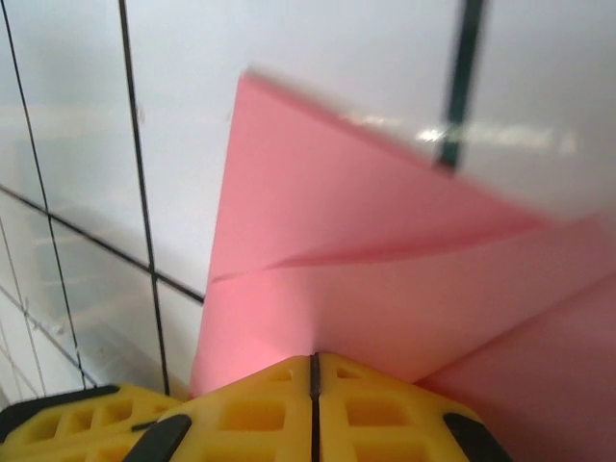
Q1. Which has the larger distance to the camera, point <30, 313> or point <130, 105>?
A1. Point <30, 313>.

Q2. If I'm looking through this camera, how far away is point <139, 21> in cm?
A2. 10.5cm.

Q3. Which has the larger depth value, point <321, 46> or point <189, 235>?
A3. Point <189, 235>.

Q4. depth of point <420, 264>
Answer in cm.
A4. 7.1cm.

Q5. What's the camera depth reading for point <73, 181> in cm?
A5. 16.4cm.

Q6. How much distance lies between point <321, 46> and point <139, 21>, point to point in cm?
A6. 6.5cm.

